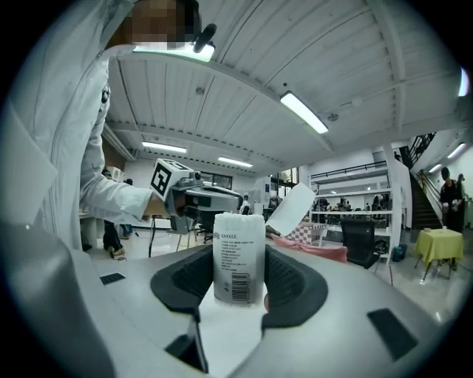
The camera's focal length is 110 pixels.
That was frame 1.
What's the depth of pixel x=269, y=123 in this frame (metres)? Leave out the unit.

2.39

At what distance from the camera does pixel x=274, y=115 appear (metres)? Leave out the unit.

2.13

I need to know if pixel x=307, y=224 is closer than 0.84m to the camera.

no

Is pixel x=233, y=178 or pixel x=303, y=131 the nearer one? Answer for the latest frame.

pixel x=303, y=131

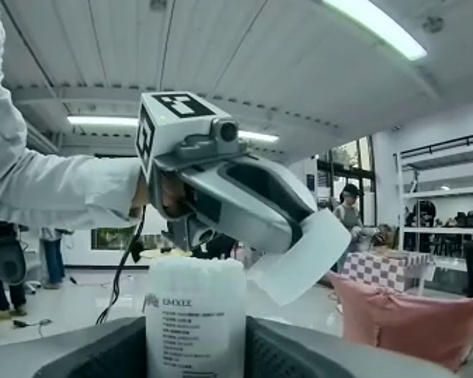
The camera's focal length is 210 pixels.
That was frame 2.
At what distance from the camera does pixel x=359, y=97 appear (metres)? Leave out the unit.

3.26

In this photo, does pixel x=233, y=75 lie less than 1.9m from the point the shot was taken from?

no

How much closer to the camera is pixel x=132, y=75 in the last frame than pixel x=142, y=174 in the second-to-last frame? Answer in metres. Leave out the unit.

1.44

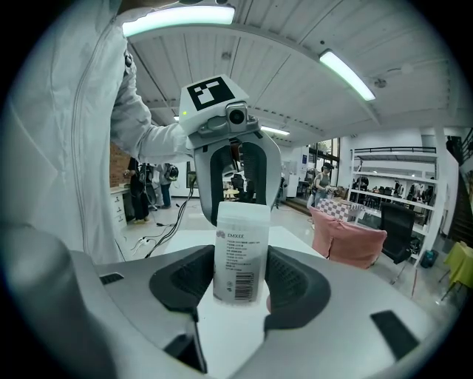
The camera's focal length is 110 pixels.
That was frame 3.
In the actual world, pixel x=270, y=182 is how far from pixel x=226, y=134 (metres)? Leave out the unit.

0.09

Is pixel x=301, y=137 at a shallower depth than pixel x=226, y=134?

no

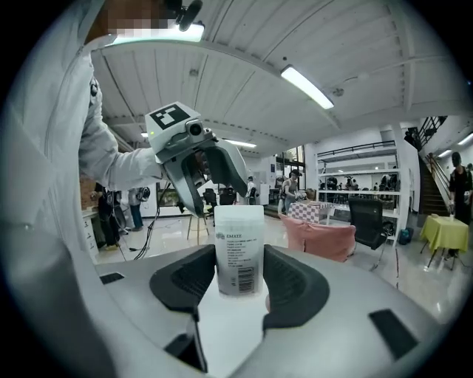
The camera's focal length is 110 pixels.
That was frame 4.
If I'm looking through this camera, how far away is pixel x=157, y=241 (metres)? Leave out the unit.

2.37

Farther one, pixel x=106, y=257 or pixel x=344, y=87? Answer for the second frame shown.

pixel x=106, y=257

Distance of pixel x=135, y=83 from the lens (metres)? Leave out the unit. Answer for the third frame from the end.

2.83

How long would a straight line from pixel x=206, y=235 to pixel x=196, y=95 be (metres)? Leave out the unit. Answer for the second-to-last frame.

0.55

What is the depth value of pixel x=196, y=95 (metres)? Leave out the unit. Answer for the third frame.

0.12

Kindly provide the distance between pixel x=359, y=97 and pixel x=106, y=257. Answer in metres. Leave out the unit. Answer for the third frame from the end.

6.17

